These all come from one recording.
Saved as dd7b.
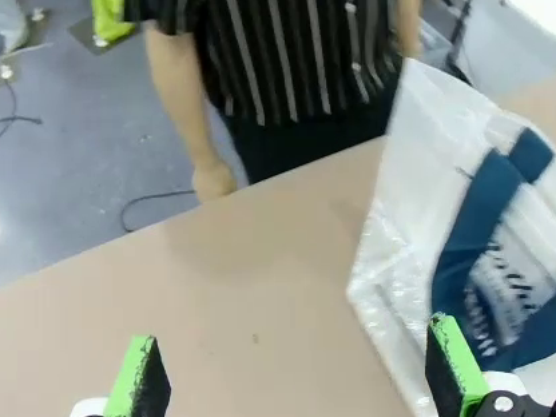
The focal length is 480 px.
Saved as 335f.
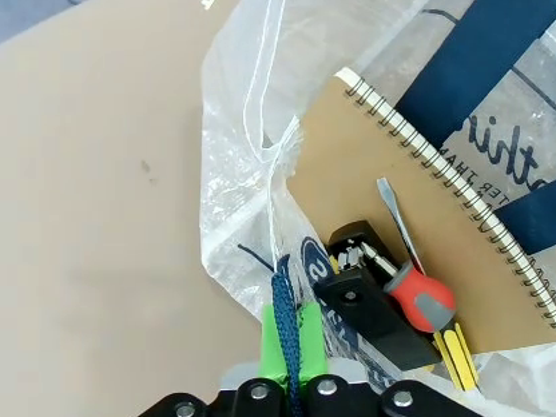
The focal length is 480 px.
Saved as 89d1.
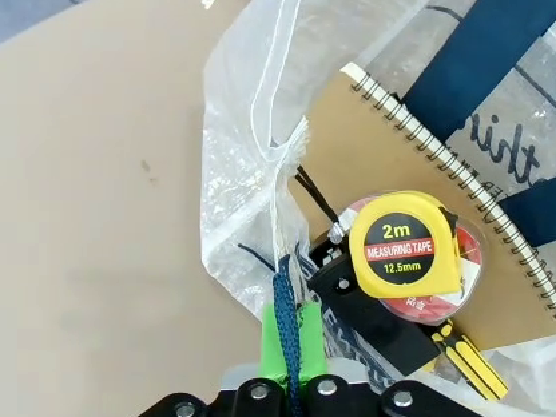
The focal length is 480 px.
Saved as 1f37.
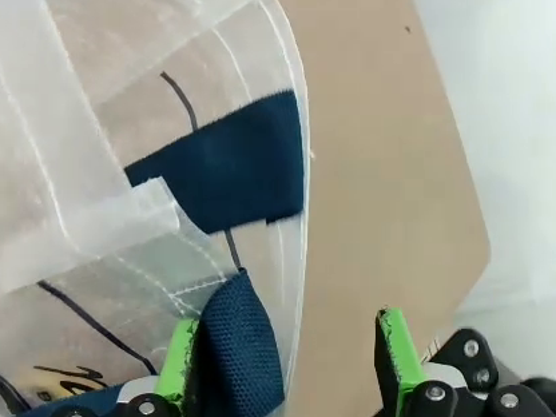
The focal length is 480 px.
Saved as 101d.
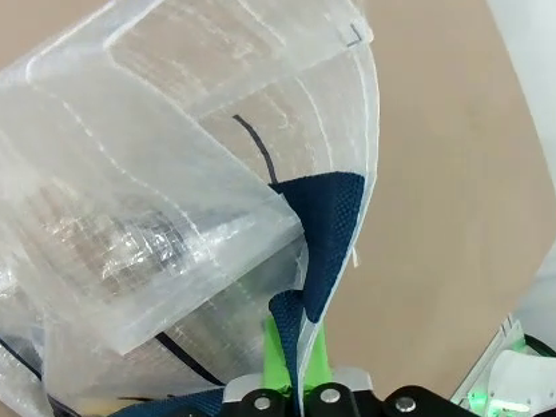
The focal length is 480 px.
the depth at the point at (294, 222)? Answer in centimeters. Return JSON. {"estimate_cm": 14.6}
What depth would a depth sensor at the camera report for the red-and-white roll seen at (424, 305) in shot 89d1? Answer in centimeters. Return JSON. {"estimate_cm": 22.6}
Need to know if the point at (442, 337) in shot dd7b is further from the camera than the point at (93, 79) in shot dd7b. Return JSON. {"estimate": false}
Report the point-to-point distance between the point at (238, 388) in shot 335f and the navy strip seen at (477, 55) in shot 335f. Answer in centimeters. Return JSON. {"estimate_cm": 18.4}
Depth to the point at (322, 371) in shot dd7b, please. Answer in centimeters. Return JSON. {"estimate_cm": 49.0}
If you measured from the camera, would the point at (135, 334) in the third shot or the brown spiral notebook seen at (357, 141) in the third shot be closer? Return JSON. {"estimate": "brown spiral notebook seen at (357, 141) in the third shot"}
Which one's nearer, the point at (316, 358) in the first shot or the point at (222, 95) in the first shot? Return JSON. {"estimate": "point at (316, 358) in the first shot"}
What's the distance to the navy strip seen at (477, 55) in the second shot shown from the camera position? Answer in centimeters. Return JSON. {"estimate_cm": 20.8}
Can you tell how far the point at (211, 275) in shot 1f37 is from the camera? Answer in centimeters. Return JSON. {"estimate_cm": 14.4}
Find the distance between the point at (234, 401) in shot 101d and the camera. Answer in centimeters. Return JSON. {"estimate_cm": 10.6}
